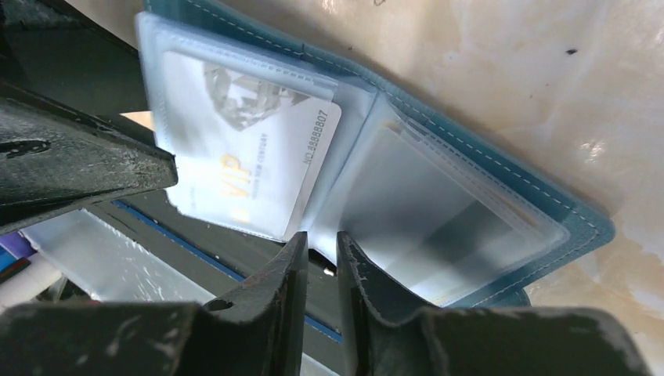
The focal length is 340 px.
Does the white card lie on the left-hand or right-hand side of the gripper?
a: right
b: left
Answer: b
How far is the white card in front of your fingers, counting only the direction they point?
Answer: 1.0 cm
